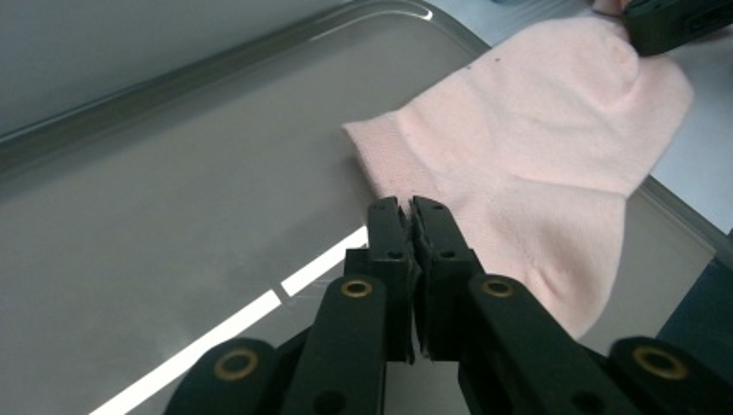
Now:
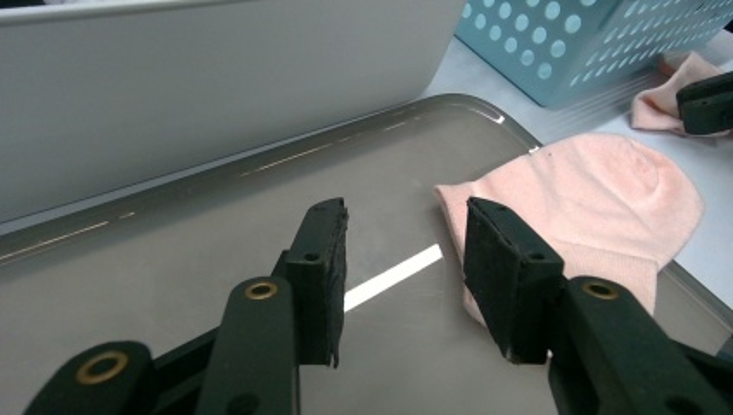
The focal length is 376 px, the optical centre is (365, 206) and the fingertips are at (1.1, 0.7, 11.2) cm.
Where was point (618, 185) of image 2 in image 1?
[586, 86]
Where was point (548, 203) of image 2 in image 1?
[494, 126]
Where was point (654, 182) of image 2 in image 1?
[633, 74]
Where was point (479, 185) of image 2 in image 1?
[405, 115]
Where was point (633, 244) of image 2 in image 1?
[601, 166]
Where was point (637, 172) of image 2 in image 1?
[612, 63]
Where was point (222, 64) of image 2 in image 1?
out of view
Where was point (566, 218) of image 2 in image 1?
[518, 142]
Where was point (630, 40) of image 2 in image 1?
out of view
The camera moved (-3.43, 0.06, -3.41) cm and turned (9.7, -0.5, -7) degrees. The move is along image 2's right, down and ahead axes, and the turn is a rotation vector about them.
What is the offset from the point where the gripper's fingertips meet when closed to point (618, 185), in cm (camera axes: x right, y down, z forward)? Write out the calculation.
Match in image 1: (586, 86)
Lens distortion: small
Without the rotation = (586, 86) rotated by (-9.7, 0.5, 7) degrees = (592, 179)
Disparity in x = 592 − 618 = -26 px
Pixels from centre = 592 − 365 = 227 px
Depth = (focal length × move right − pixels from centre × move ahead) / disparity = (376 × (-3.43) − 227 × (-3.41)) / (-26) = (-1289.68 − (-774.07)) / (-26) = -515.61 / (-26) = 19.8 cm
Right of the camera ≈ 13.5 cm
Down from the camera ≈ -1.1 cm
From the fingertips = (right, down, depth) − fingertips = (13.5, -1.1, 19.8) − (1.1, 0.7, 11.2) = (12.4, -1.8, 8.6) cm
Between the fingers? no
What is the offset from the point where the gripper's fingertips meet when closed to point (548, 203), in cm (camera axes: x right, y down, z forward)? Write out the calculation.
Match in image 1: (494, 126)
Lens distortion: small
Without the rotation = (494, 126) rotated by (-9.7, 0.5, 7) degrees = (500, 207)
Disparity in x = 500 − 548 = -48 px
Pixels from centre = 500 − 365 = 135 px
Depth = (focal length × move right − pixels from centre × move ahead) / disparity = (376 × (-3.43) − 135 × (-3.41)) / (-48) = (-1289.68 − (-460.35)) / (-48) = -829.33 / (-48) = 17.3 cm
Right of the camera = (x − centre x) × depth / focal length = (548 − 365) × 17.3 / 376 = 8.4 cm
Down from the camera = (y − centre y) × depth / focal length = (203 − 206) × 17.3 / 376 = -0.1 cm
From the fingertips = (right, down, depth) − fingertips = (8.4, -0.1, 17.3) − (1.1, 0.7, 11.2) = (7.3, -0.8, 6.1) cm
Between the fingers? no
